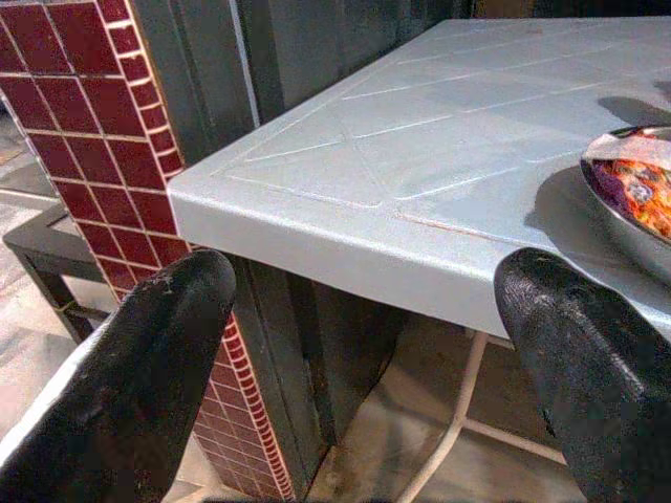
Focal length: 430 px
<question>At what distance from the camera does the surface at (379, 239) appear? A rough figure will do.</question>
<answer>Approximately 0.25 metres.</answer>
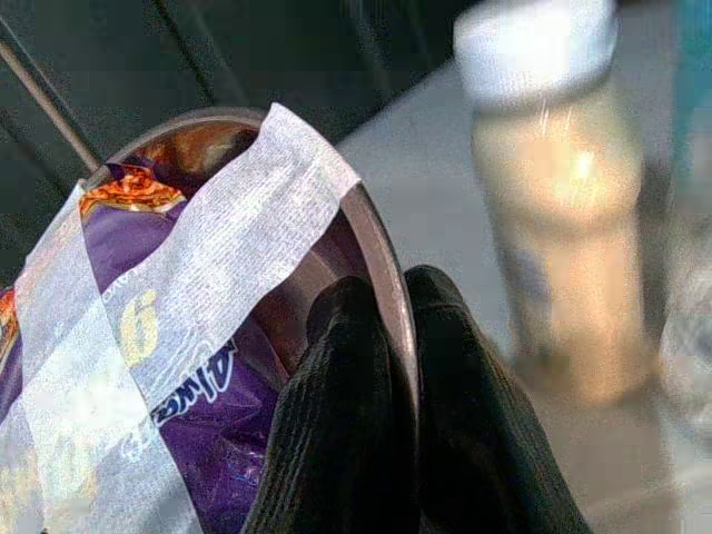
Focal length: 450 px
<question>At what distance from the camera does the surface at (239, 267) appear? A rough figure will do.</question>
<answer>Approximately 0.10 metres.</answer>
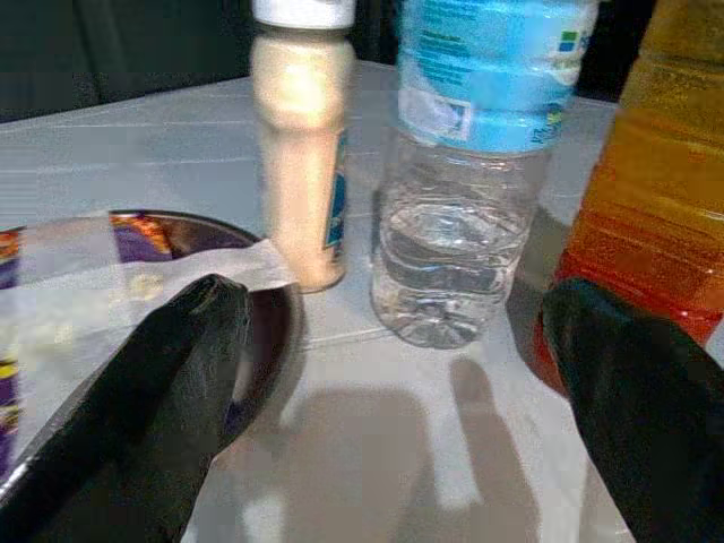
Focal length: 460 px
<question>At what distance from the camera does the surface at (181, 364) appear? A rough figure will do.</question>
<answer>Approximately 0.07 metres.</answer>
